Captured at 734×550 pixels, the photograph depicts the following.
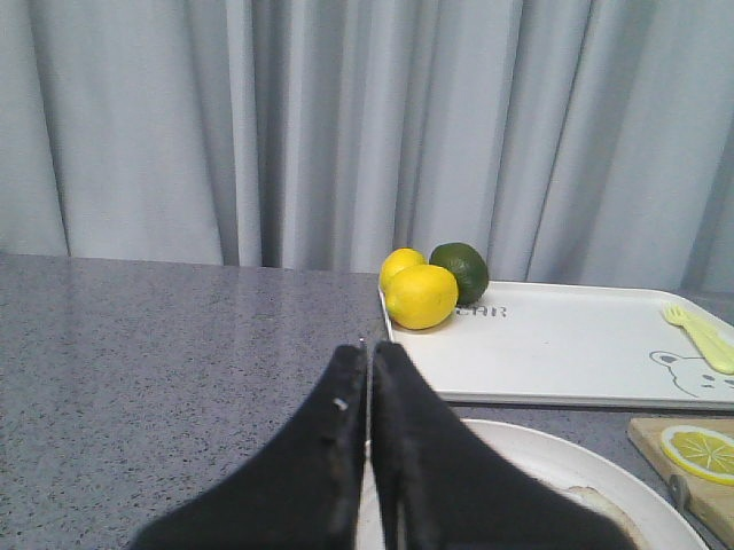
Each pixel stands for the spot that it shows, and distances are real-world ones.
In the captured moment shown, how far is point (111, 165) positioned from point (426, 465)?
73.1 cm

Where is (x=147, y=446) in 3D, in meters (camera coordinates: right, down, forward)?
(-0.145, 0.130, 0.373)

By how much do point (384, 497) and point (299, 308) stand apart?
0.522 m

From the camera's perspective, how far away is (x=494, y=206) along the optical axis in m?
0.746

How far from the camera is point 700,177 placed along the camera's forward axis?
73.9cm

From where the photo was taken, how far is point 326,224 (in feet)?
2.553

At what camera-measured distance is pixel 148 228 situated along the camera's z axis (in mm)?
723

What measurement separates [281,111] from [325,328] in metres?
0.304

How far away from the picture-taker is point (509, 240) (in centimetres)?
75.1

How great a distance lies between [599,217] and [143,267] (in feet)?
2.004

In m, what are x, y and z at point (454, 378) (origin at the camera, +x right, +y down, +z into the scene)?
(0.074, 0.110, 0.479)

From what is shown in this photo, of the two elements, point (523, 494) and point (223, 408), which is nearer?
point (523, 494)

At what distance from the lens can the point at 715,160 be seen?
0.731 meters

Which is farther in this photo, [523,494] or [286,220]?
[286,220]

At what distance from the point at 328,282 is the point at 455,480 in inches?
24.90

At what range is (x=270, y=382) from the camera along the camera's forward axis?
46.1cm

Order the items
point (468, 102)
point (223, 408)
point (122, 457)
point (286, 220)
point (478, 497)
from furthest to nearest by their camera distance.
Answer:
point (286, 220)
point (468, 102)
point (223, 408)
point (122, 457)
point (478, 497)

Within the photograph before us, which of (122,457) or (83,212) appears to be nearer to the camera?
(122,457)

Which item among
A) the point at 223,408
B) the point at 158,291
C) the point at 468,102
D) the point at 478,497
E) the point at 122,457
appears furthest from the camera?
the point at 468,102

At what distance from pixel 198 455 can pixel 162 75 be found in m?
0.467

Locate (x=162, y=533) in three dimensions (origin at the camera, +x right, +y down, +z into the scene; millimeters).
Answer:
(-20, 28, 56)

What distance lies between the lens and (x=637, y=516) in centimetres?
31.6

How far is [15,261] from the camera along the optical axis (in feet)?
2.272
